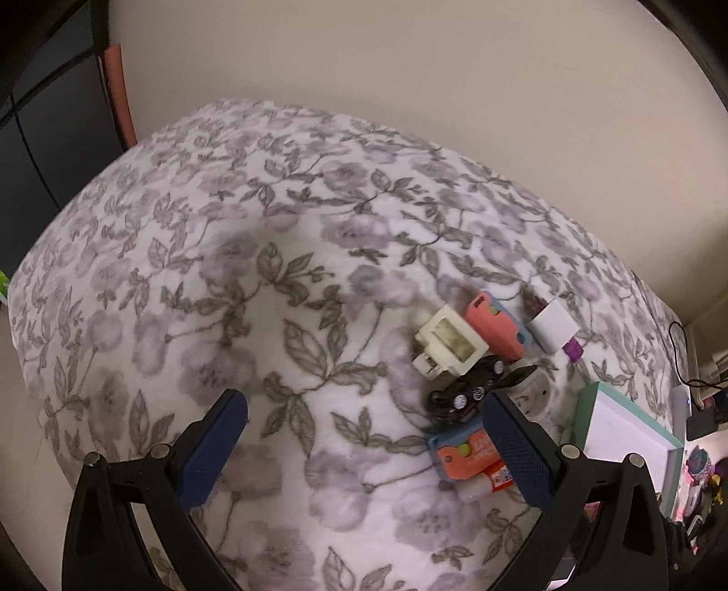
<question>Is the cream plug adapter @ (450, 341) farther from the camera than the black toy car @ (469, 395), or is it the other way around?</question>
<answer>the cream plug adapter</answer>
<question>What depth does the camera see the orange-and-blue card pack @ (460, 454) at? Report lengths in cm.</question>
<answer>17 cm</answer>
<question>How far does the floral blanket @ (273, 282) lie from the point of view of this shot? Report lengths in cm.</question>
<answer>25 cm</answer>
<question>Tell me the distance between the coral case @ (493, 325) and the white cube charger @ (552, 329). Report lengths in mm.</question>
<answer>69 mm</answer>
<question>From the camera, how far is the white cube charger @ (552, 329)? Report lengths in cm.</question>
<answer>23 cm</answer>
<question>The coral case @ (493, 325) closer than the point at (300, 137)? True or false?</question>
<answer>true</answer>
